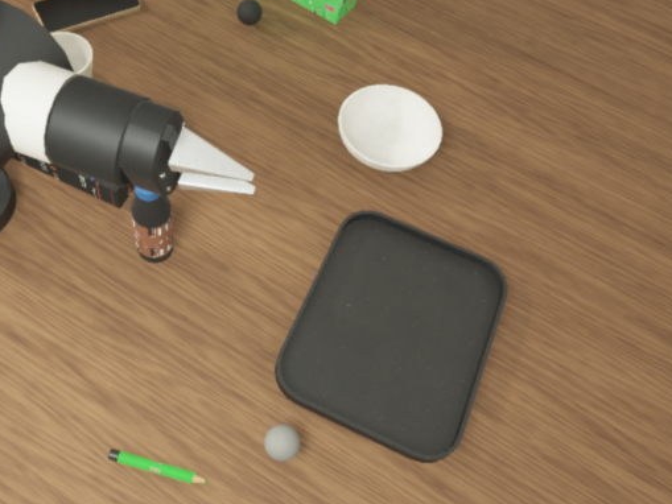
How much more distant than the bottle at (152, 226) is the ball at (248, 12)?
Approx. 273 millimetres.
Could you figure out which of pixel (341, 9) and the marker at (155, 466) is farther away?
Pixel (341, 9).
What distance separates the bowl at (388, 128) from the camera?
Approx. 1009 millimetres.
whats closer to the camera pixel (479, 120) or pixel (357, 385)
Pixel (357, 385).
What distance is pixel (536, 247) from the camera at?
Approx. 957 millimetres.
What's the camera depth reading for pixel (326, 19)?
Approx. 1101 millimetres.
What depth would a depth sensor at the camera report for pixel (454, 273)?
Approx. 910 millimetres.
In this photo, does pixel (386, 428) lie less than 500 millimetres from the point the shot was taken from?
No.
